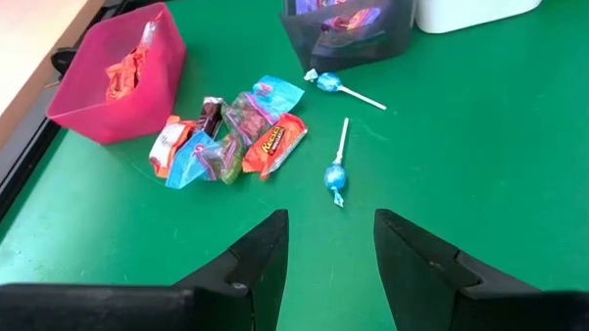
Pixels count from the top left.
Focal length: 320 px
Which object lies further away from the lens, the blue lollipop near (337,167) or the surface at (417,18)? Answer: The surface at (417,18).
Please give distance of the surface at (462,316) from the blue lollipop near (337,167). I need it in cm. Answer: 22.4 cm.
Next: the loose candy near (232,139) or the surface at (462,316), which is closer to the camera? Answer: The surface at (462,316).
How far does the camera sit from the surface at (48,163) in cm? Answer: 42.2 cm.
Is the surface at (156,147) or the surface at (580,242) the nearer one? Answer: The surface at (580,242).
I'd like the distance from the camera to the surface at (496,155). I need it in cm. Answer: 26.2 cm.
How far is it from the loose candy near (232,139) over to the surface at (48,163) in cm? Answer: 29.4 cm.
